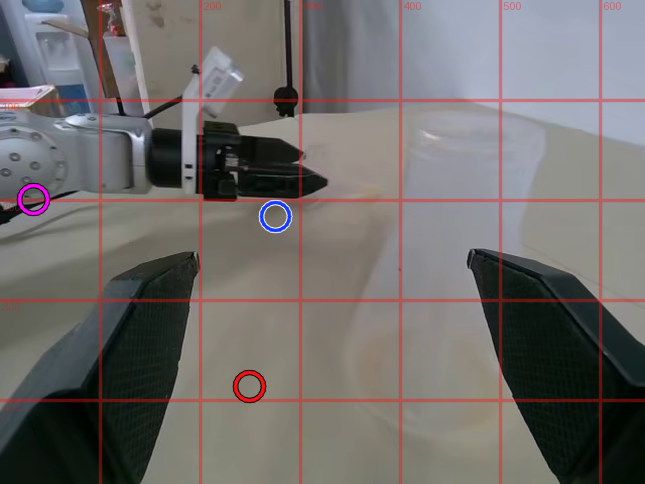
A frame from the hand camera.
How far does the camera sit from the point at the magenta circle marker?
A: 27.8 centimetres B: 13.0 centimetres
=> A
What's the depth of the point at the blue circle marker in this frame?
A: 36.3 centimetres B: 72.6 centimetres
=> A
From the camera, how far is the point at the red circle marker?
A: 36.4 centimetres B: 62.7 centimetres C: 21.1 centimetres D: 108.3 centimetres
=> C
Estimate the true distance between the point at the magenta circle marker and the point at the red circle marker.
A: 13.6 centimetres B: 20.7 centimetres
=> B
